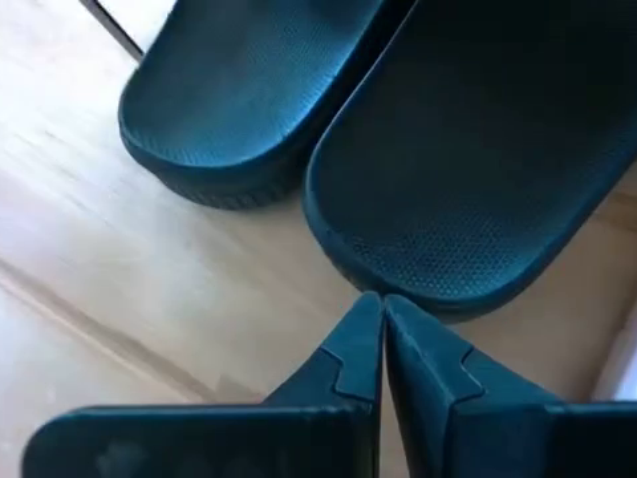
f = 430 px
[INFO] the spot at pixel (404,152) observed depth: 0.117 m
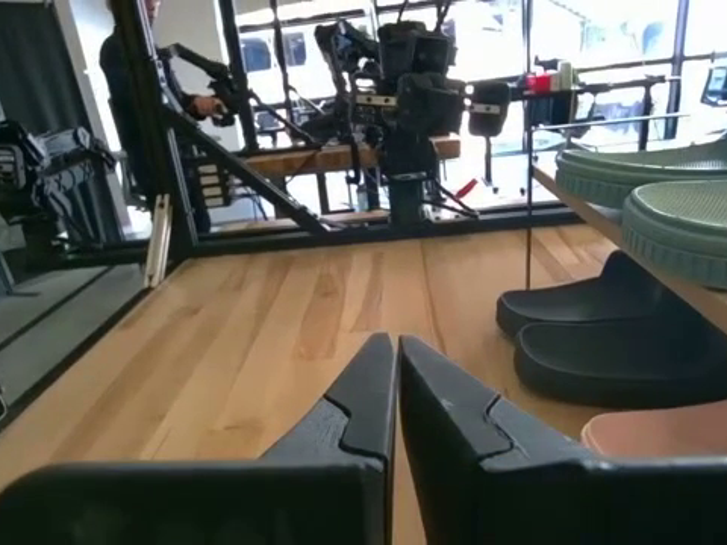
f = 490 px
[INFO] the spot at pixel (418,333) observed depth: 0.491 m
